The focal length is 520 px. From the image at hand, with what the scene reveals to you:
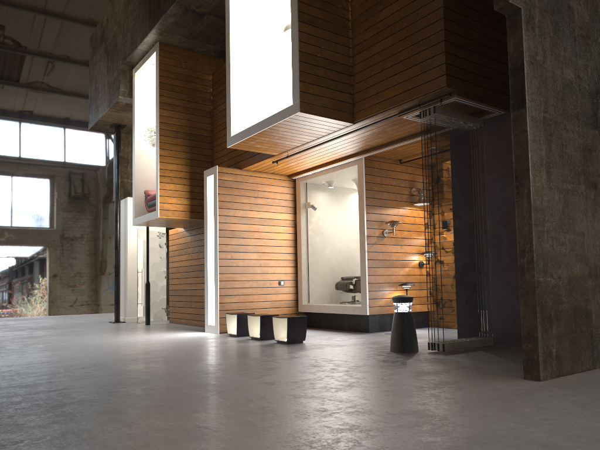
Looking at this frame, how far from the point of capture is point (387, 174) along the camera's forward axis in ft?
30.3

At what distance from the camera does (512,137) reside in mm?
4563

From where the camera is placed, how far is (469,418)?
3.18 metres

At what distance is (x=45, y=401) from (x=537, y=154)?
4492 millimetres

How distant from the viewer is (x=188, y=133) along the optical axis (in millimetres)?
10561

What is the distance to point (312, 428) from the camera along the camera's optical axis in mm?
3033

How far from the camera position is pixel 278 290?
10.2 metres

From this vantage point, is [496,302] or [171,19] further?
[171,19]

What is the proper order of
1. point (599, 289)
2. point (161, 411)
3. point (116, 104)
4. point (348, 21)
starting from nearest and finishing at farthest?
point (161, 411), point (599, 289), point (348, 21), point (116, 104)

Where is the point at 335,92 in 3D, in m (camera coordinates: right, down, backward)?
(0.48, -2.15, -7.06)

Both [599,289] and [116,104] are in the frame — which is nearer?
[599,289]

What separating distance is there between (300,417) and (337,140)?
552 centimetres

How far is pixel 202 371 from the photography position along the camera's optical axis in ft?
17.0

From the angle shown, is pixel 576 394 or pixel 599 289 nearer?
pixel 576 394

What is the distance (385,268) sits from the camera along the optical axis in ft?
29.7

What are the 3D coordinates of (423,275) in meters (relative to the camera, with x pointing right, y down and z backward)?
(2.28, 0.46, -9.60)

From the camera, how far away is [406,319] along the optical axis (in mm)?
6348

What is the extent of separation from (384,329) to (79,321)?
8930 millimetres

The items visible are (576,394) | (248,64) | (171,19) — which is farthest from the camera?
(171,19)

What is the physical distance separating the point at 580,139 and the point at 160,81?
26.1 feet

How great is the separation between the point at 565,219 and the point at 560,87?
4.06 feet

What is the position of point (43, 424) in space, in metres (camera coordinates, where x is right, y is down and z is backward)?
(-1.61, 1.09, -3.25)

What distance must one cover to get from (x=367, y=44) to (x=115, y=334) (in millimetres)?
6669
